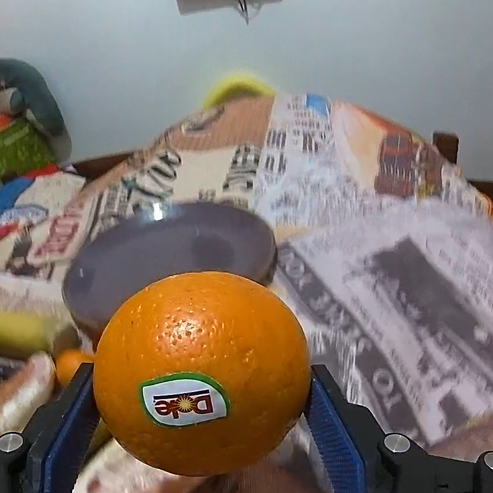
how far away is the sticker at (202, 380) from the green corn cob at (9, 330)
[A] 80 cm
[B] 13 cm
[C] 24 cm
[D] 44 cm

C

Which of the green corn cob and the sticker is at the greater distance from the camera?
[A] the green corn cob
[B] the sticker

A

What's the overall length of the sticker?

2 cm

